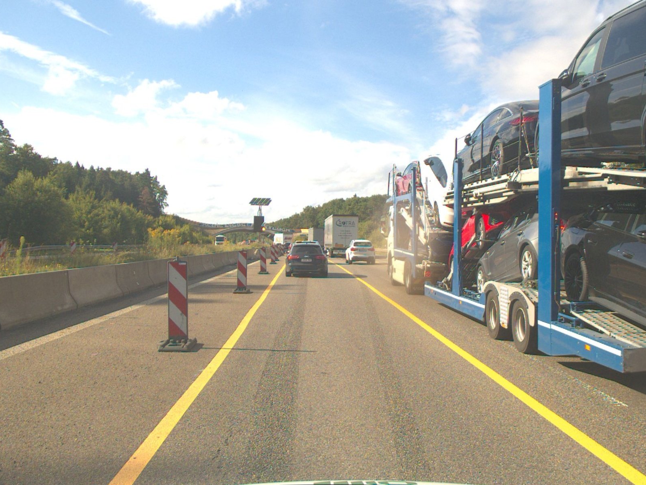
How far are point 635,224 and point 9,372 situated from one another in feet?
23.6

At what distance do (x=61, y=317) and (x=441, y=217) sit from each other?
9553 mm

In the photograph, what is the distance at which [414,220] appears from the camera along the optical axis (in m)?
19.2

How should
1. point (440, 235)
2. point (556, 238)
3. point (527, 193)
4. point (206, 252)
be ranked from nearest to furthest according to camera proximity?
point (556, 238) → point (527, 193) → point (440, 235) → point (206, 252)

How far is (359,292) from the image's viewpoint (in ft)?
65.4

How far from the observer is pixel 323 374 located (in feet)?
24.7

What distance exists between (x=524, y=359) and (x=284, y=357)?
322cm

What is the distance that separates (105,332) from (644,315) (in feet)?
26.4

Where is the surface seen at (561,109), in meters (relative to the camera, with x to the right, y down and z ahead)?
(2.92, -1.56, 7.94)

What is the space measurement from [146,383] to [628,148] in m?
5.87

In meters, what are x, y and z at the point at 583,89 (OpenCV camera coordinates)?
(3.00, -1.68, 7.46)

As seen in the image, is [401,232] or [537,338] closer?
[537,338]

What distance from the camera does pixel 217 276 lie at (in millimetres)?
28123

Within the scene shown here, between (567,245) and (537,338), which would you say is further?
(537,338)

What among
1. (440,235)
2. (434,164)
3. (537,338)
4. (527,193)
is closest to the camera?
(537,338)

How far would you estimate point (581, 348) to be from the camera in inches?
292

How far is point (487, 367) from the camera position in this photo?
26.8ft

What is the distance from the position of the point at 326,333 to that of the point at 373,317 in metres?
2.77

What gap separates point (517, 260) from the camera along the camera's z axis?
35.7 ft

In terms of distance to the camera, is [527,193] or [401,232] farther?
[401,232]

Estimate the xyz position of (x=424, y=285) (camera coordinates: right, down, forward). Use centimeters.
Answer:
(291, 118, 1859)

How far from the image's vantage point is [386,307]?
15601 mm

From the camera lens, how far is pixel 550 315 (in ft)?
27.9
